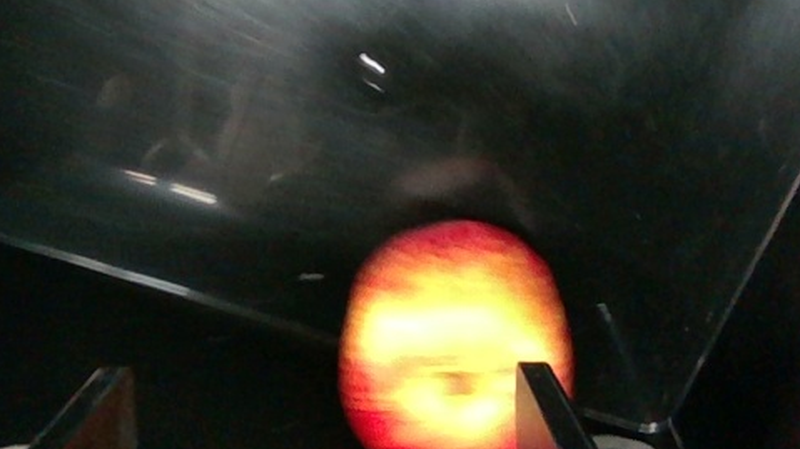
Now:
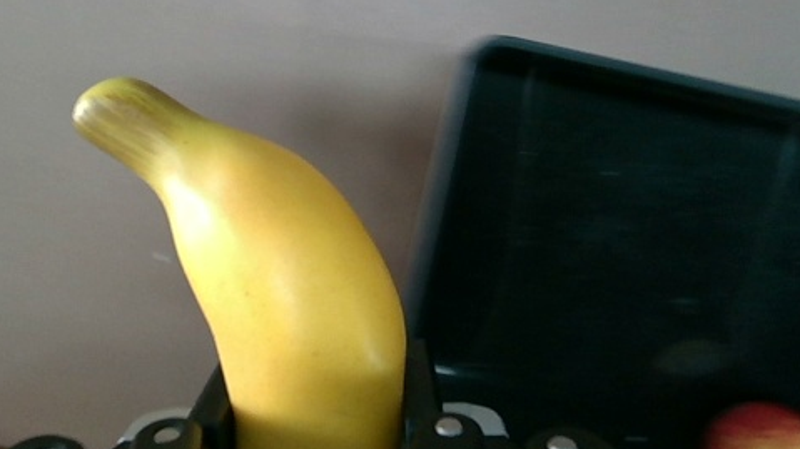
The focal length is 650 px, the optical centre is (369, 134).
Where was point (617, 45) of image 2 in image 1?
out of view
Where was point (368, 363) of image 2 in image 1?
moved
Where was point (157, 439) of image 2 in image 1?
on the gripper
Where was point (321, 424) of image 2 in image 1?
out of view
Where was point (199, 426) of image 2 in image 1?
on the gripper
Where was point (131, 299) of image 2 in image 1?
out of view
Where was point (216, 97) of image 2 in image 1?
out of view
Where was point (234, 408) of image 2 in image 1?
on the gripper
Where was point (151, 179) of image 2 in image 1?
out of view
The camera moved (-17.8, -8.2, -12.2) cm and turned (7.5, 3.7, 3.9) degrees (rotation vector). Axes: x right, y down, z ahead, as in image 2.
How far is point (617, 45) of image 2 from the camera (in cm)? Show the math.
In image 1: out of view, so can't triangulate
Depth by eye ≈ 33.1 cm
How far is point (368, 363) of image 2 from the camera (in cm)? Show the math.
In image 1: it moved, so can't triangulate
Depth by eye ≈ 12.4 cm
